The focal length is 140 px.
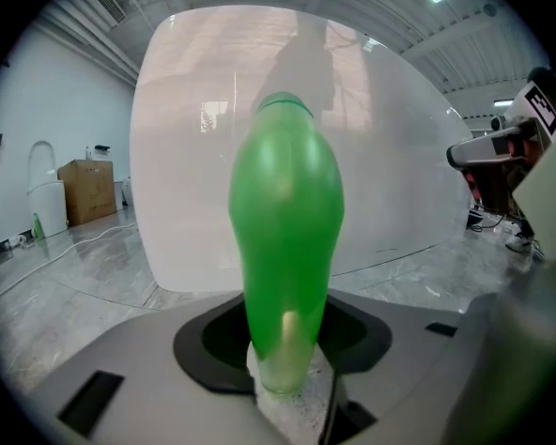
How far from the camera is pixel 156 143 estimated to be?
0.169 metres

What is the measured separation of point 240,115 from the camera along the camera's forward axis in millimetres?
176

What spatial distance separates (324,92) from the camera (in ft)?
0.582

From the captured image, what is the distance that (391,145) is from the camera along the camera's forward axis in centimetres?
22.0

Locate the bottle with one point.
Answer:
(284, 218)

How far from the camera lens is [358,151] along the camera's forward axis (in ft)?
0.708

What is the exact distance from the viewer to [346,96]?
0.182m
